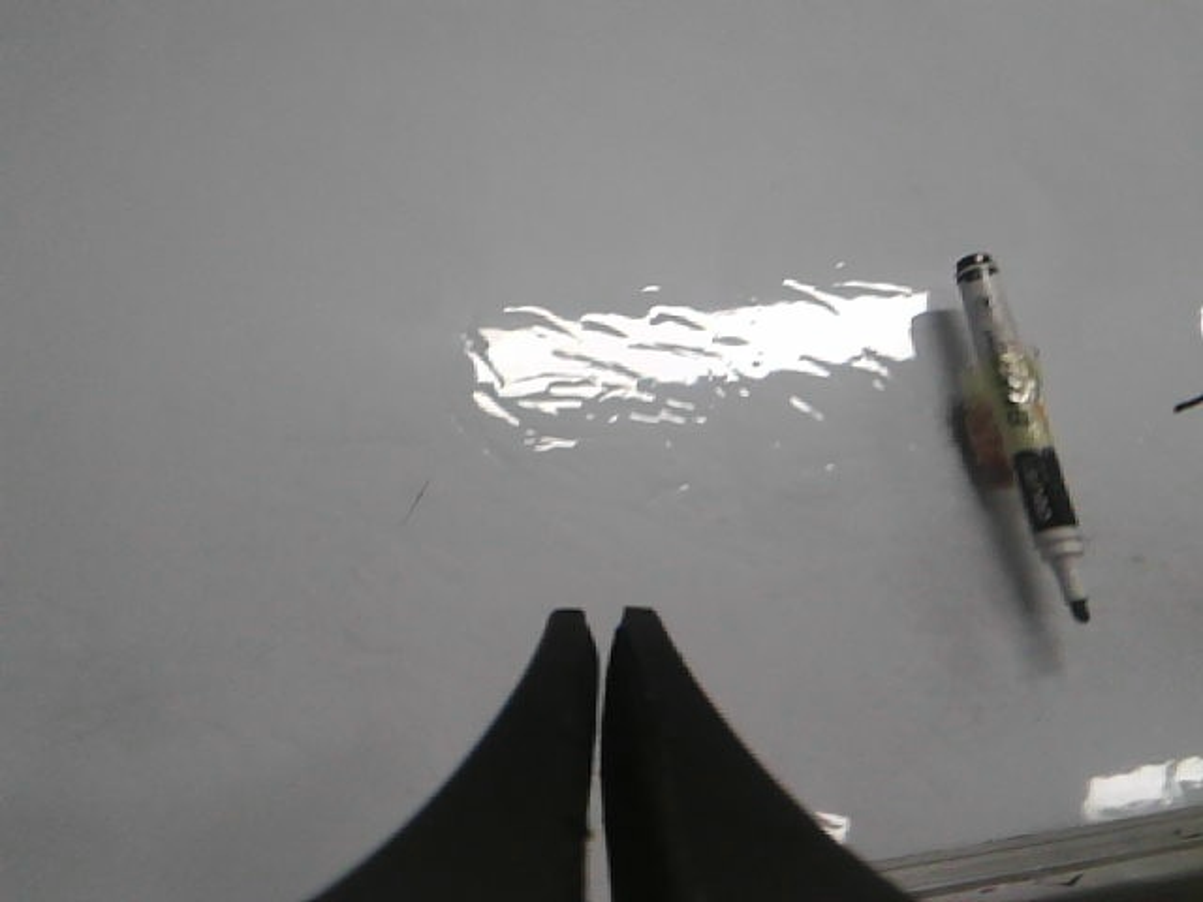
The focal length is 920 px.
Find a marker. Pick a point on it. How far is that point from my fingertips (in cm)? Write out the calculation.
Where the fingertips would meet: at (599, 677), depth ≈ 11.6 cm
Marker: at (1008, 365), depth ≈ 31.6 cm
Ahead = object depth − fingertip depth = 31.6 − 11.6 = 20.0 cm
Right of the fingertips ≈ 13.8 cm
Down from the fingertips ≈ -4.9 cm
Total distance = √(ahead² + right² + down²) = √(20.0² + 13.8² + (-4.9)²) = 24.8 cm
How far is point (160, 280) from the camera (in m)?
0.311
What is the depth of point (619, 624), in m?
0.107
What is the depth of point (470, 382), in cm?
31.1
